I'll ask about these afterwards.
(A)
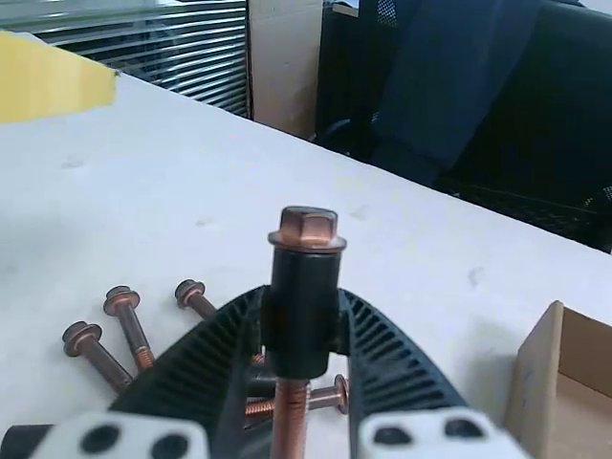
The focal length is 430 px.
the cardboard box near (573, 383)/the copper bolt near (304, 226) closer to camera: copper bolt
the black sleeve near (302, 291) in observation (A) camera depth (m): 0.11
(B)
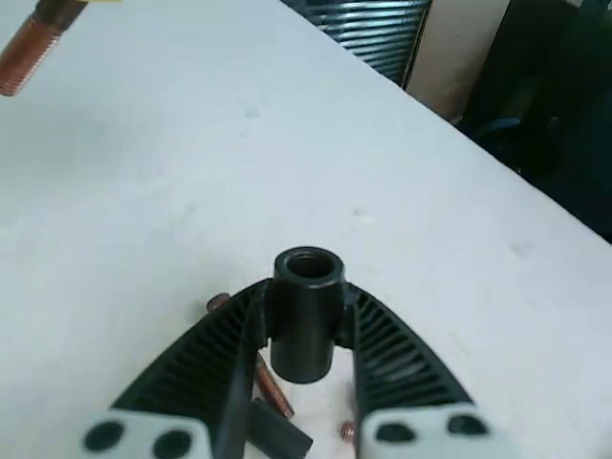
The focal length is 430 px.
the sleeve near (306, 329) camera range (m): 0.12
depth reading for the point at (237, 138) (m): 0.37
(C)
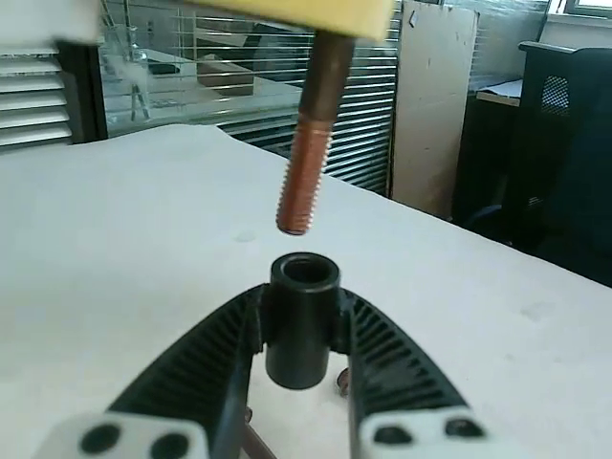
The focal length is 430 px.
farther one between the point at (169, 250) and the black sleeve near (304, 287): point at (169, 250)
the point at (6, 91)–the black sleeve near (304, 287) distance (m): 0.66
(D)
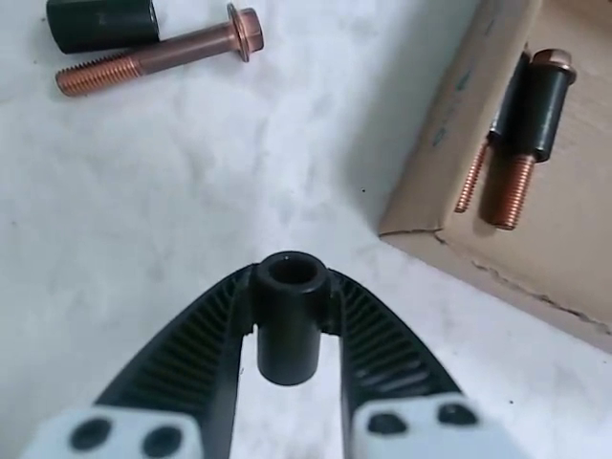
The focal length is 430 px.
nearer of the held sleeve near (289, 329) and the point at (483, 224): held sleeve near (289, 329)
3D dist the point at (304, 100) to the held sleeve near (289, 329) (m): 0.09
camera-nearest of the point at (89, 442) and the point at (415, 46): point at (89, 442)
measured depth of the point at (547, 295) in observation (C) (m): 0.38
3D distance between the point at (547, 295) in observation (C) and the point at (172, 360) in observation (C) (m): 0.37
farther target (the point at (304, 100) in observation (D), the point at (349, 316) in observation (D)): point at (304, 100) in observation (D)
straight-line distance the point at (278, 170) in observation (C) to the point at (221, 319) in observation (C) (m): 0.52
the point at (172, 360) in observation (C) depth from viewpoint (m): 0.09
